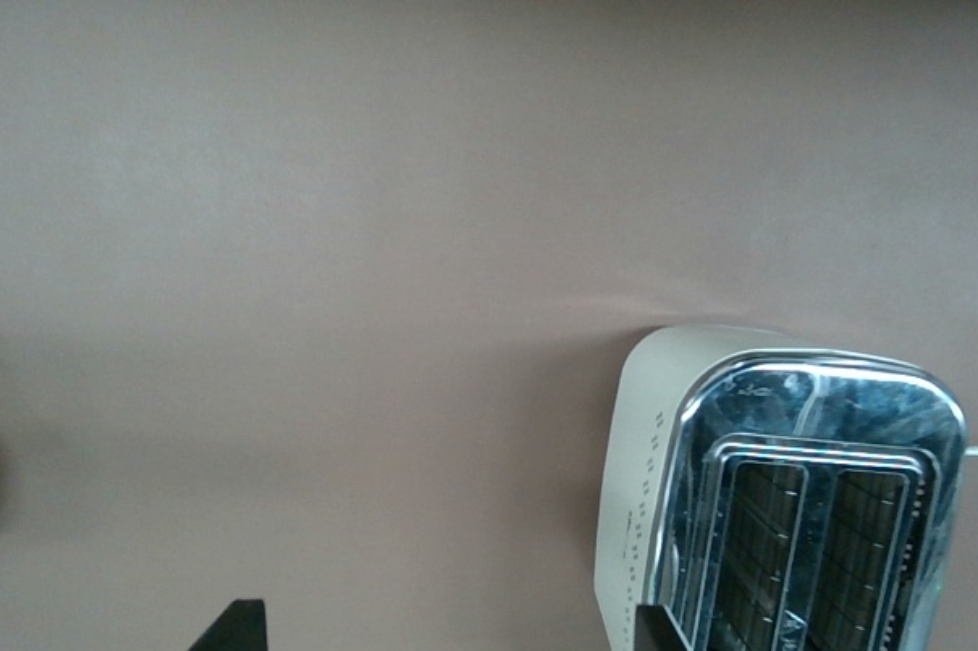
> Give me the fingertip distance to the toaster at (754, 535). Roughly is fine.
Approximately 26 centimetres
